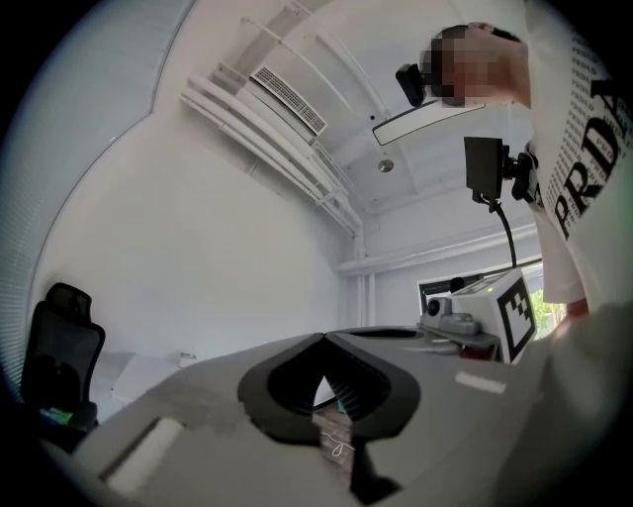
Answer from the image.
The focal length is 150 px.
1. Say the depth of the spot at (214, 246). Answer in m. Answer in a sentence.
The spot at (214, 246) appears at a camera distance of 1.17 m.
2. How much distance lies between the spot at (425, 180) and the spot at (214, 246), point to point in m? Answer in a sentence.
The spot at (425, 180) and the spot at (214, 246) are 3.10 m apart.
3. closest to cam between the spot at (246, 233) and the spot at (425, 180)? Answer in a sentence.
Of the spot at (246, 233) and the spot at (425, 180), the one in front from the camera's view is the spot at (246, 233).
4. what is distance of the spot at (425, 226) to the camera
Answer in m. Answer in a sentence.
In this image, the depth of the spot at (425, 226) is roughly 2.01 m.
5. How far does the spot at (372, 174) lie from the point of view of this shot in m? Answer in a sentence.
The depth at the spot at (372, 174) is 2.20 m.
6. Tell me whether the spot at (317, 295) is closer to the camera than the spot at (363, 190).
Yes
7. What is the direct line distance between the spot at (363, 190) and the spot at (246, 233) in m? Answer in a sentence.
The 3D distance between the spot at (363, 190) and the spot at (246, 233) comes to 2.07 m.
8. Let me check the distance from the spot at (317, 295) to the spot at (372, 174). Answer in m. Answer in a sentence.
The distance of the spot at (317, 295) from the spot at (372, 174) is about 2.07 m.
